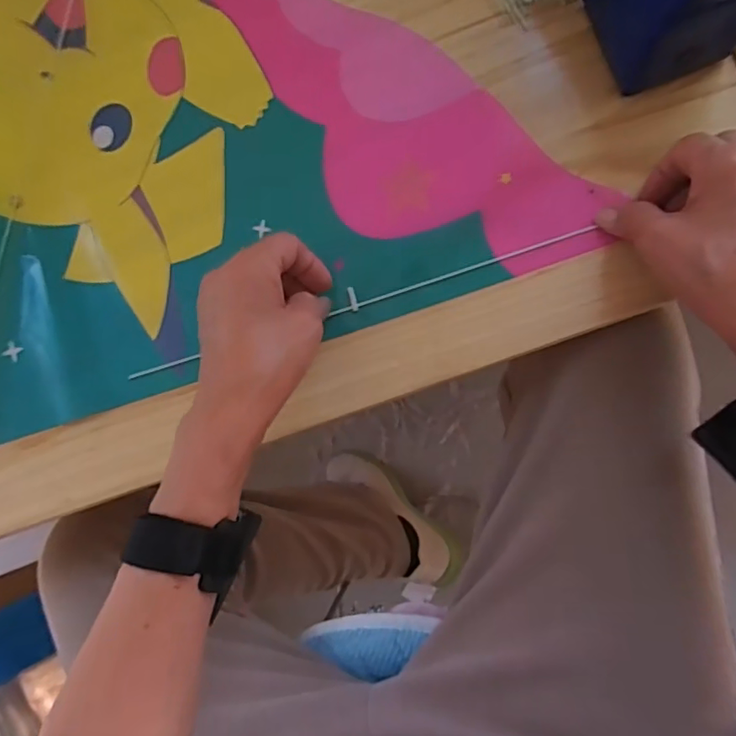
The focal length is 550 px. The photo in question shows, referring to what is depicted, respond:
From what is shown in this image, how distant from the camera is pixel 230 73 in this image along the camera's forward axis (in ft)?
1.356

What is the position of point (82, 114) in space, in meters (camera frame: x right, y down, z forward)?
(-0.219, -0.194, 0.424)

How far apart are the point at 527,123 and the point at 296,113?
16.5cm

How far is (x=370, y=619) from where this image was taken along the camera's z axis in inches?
18.40

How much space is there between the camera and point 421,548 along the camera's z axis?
0.753m

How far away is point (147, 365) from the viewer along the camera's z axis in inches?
16.35

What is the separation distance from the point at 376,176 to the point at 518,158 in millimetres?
98

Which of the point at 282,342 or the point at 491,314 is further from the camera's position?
the point at 491,314

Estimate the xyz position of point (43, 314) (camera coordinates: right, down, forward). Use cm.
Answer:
(-25.0, -4.1, 42.6)

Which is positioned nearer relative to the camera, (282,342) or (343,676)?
(282,342)

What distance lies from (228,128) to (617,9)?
27.2 centimetres

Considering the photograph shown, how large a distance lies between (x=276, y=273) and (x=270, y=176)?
0.124 metres

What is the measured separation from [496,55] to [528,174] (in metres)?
0.087

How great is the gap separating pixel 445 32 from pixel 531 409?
27.6 centimetres

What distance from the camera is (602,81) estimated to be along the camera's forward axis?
0.373 metres

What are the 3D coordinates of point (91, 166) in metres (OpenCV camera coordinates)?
(-0.211, -0.153, 0.420)

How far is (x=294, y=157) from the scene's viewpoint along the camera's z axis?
0.403 metres

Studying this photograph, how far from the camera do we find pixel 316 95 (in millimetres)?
402

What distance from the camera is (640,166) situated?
1.210ft

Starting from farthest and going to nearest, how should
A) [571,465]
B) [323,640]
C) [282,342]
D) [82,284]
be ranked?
[323,640] → [82,284] → [571,465] → [282,342]

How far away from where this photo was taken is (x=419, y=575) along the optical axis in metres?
0.746

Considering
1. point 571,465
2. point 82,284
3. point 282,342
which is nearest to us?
point 282,342

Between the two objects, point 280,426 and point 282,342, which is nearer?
point 282,342
